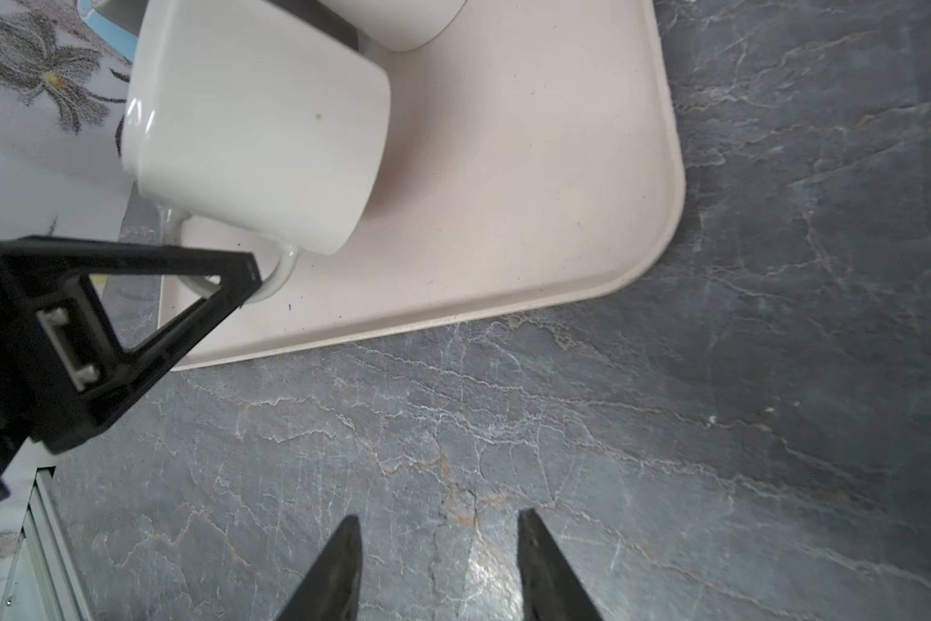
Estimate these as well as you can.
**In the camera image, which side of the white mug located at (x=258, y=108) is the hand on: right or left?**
right

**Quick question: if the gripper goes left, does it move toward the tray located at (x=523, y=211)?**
no

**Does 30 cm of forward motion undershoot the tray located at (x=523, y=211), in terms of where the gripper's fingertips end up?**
no

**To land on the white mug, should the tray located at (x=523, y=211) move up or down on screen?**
up

